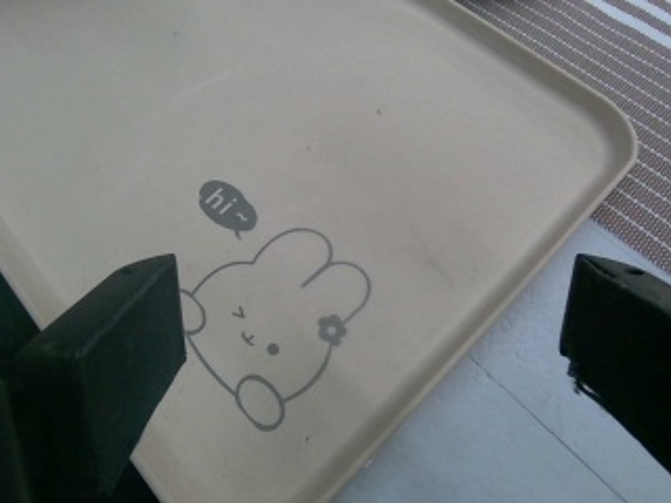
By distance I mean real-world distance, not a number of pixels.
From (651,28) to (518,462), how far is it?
28.6cm

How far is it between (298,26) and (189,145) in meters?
0.104

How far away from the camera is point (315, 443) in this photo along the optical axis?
0.159m

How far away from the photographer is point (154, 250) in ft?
0.623

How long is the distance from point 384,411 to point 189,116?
166 millimetres

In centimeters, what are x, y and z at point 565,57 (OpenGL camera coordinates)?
(13.6, 11.5, -27.0)

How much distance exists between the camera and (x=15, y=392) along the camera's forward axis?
0.060 meters

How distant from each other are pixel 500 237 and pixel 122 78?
8.06 inches

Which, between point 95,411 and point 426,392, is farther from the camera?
point 426,392

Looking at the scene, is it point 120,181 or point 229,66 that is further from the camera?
point 229,66

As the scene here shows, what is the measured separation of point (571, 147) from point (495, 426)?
0.482 ft

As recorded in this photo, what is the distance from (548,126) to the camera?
0.780ft

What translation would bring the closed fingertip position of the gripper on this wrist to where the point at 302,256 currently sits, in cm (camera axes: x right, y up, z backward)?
(-2.1, 0.4, -8.1)

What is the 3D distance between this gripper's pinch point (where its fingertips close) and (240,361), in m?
0.081

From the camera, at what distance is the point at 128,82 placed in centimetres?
23.4

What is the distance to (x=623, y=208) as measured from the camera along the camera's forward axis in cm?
22.0

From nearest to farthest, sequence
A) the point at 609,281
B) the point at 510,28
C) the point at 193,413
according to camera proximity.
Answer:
the point at 609,281
the point at 193,413
the point at 510,28

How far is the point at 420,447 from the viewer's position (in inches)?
6.39

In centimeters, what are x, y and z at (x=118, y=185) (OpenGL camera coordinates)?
(-9.8, 3.0, -20.4)

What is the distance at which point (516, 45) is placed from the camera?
25.4cm

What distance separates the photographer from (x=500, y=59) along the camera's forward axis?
0.258m

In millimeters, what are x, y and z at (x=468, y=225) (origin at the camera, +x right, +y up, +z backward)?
(60, 12, -207)

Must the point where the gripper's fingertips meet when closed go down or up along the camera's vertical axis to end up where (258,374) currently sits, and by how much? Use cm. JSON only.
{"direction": "down", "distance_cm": 3.9}

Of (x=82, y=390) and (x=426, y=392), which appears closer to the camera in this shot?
(x=82, y=390)

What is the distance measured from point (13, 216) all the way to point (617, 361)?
0.727 ft

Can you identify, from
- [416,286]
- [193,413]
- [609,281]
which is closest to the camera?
[609,281]

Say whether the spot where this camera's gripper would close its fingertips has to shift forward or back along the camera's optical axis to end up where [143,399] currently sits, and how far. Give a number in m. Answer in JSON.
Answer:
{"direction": "back", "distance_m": 0.033}
